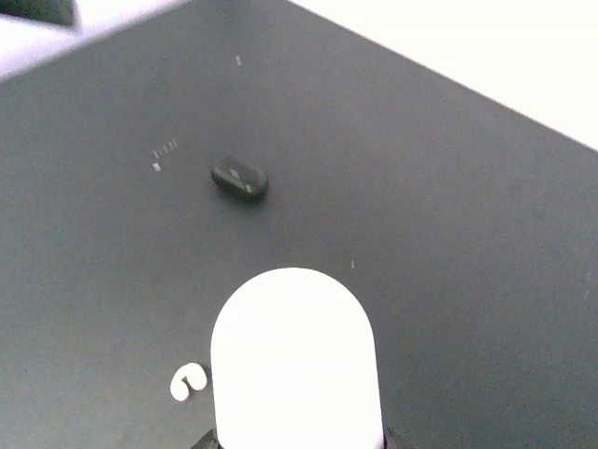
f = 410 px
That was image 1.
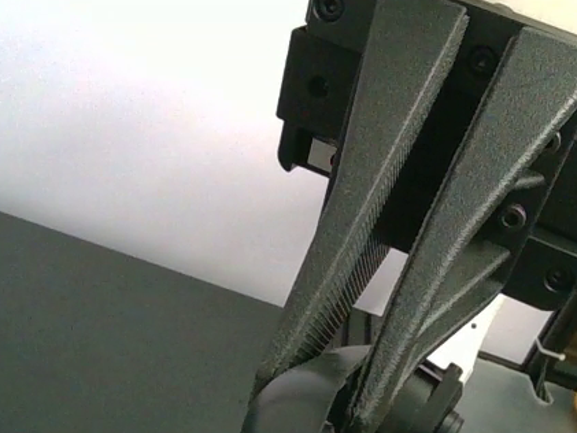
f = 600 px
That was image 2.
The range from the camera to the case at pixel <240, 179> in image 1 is 42 centimetres.
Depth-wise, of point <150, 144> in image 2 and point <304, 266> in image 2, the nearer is point <304, 266> in image 2.
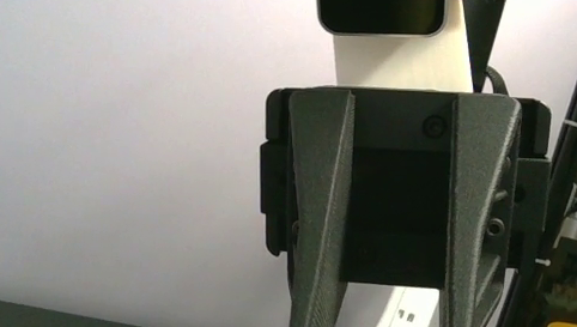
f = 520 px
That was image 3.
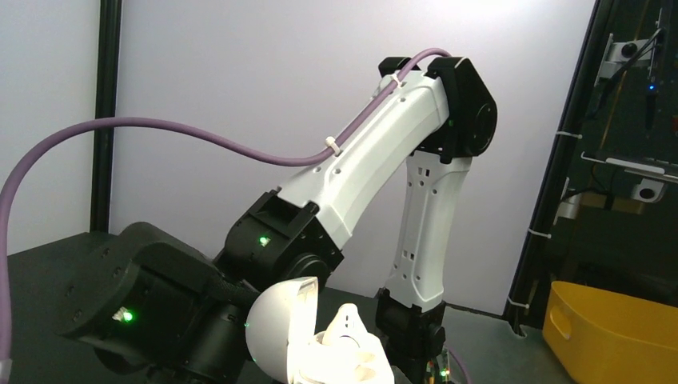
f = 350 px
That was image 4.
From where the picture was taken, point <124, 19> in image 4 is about 80 centimetres away.
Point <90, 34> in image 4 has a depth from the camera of 76 centimetres.
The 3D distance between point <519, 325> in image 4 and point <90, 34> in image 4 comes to 113 centimetres.
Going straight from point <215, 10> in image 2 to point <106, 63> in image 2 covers 14 centimetres.
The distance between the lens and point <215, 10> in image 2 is 69 centimetres.
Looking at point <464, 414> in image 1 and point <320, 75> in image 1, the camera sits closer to point <464, 414> in image 1.
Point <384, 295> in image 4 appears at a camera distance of 46 centimetres.
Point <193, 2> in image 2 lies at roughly 69 centimetres from the camera.
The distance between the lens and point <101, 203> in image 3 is 79 centimetres.
